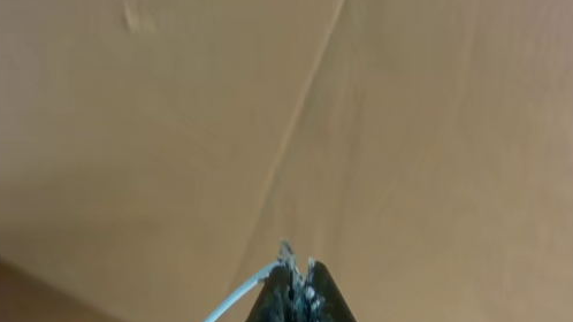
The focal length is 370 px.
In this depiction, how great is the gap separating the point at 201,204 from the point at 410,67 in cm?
18.5

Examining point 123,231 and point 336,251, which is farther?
point 123,231

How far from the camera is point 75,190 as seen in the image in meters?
0.33

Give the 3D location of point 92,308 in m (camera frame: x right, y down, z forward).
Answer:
(-0.226, 0.173, 0.434)

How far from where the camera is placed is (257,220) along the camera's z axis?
0.941ft

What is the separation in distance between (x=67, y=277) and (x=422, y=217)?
38.7cm

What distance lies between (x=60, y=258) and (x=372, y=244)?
1.094 ft

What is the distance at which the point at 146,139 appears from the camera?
276 mm

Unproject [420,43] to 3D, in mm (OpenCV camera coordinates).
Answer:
(68, -60, 187)

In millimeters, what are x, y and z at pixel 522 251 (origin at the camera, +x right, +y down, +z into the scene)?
(150, 57, 231)

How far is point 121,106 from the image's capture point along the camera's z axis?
0.27 meters

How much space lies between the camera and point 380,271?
277mm

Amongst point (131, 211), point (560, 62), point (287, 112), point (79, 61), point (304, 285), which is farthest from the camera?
point (131, 211)

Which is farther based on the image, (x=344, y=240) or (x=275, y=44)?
(x=344, y=240)

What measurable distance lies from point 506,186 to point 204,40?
0.644 ft

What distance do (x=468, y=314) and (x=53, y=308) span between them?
441 mm

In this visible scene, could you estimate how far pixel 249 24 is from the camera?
20.9 cm

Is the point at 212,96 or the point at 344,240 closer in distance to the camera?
the point at 212,96

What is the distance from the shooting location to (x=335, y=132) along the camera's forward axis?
0.746 ft

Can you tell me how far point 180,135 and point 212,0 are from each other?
97mm

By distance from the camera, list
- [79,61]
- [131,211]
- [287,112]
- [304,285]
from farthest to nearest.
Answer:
[131,211] → [79,61] → [287,112] → [304,285]

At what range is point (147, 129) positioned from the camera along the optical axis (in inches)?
10.64

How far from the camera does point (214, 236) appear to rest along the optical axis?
31.0 centimetres
